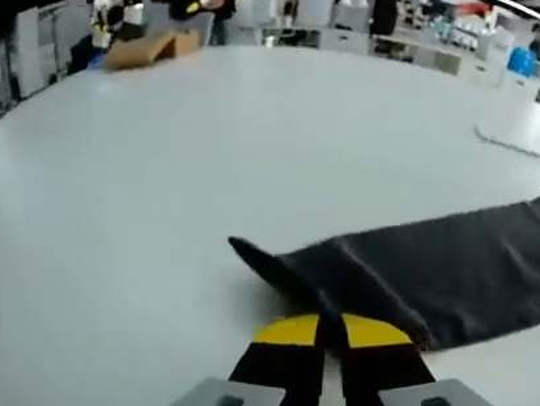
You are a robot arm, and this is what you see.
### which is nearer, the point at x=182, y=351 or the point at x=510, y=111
the point at x=182, y=351

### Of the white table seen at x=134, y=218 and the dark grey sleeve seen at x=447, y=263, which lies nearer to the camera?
the dark grey sleeve

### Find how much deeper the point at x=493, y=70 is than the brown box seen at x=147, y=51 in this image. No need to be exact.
69 cm

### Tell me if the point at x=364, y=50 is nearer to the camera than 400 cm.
yes

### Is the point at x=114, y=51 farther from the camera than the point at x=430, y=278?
yes

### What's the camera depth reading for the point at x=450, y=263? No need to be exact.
18 cm

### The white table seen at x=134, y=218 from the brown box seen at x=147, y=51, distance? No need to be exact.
82 cm

